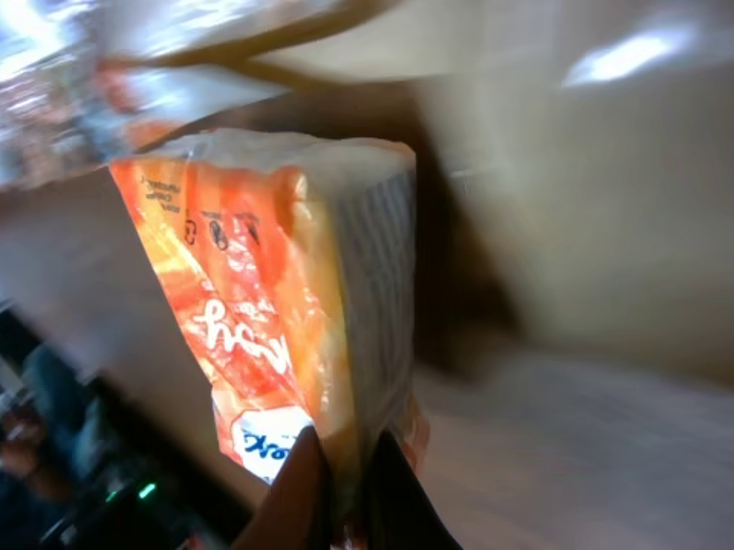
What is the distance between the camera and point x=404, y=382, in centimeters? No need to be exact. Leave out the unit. 9
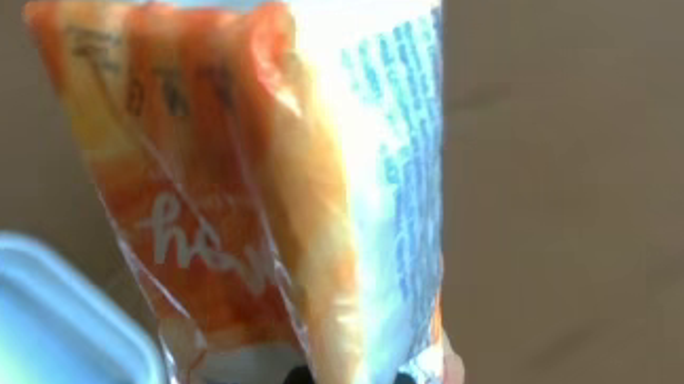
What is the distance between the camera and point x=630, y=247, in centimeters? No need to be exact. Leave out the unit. 24
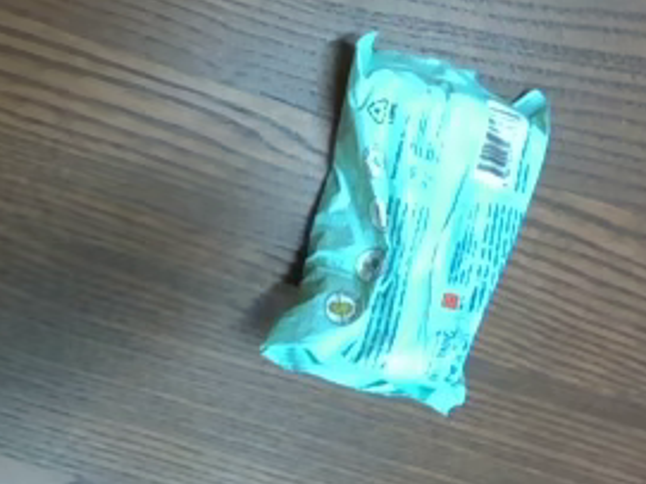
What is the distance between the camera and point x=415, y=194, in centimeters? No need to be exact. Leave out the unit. 27
